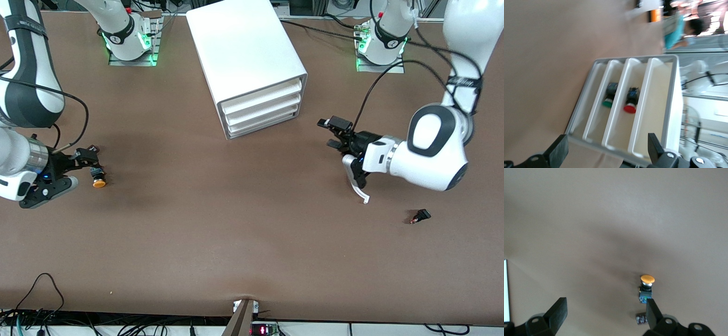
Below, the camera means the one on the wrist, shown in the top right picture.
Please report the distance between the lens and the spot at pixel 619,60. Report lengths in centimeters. ~44.9 cm.
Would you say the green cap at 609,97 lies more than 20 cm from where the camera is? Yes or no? Yes.
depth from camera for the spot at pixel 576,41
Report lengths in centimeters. ~42.8 cm.
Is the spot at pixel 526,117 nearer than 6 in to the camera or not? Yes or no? No.
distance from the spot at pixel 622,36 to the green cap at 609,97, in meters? ~0.395 m.
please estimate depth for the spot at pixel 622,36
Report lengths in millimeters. ~686 mm.
